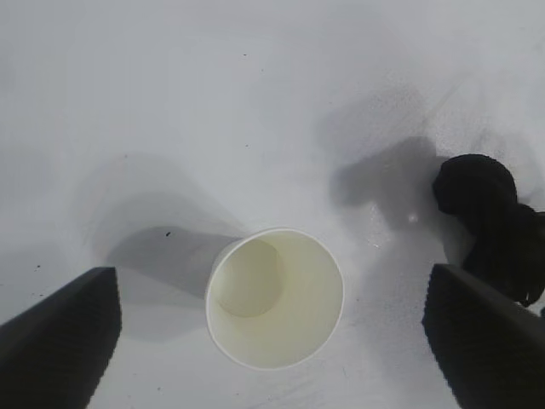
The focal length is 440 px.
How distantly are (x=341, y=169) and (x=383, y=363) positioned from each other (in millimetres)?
143

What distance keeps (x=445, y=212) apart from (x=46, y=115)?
0.284m

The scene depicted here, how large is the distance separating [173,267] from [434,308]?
198mm

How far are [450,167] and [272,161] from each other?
134mm

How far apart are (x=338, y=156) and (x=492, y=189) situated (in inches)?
4.35

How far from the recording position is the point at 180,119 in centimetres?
29.0

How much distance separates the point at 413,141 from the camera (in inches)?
13.23

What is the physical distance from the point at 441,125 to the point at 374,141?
0.059 meters

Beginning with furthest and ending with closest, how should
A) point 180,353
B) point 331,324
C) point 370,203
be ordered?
point 370,203, point 180,353, point 331,324

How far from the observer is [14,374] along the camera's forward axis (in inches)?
2.99

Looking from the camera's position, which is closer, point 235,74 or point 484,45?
point 235,74

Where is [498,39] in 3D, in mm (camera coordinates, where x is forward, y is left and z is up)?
(356, -177, 123)

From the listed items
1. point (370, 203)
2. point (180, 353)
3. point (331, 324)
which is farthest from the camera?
point (370, 203)

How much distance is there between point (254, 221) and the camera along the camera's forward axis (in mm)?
299

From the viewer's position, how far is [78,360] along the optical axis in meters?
0.100

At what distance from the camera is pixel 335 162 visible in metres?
0.318

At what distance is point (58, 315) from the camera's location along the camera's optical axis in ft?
0.301

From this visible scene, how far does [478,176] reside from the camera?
0.316m

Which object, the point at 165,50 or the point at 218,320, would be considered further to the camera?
the point at 165,50

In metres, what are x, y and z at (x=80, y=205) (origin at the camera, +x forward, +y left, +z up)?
(0.270, 0.121, -0.008)

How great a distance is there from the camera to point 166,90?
0.947ft

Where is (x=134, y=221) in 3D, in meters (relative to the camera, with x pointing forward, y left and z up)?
(0.278, 0.091, -0.018)

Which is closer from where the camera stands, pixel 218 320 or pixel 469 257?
pixel 218 320
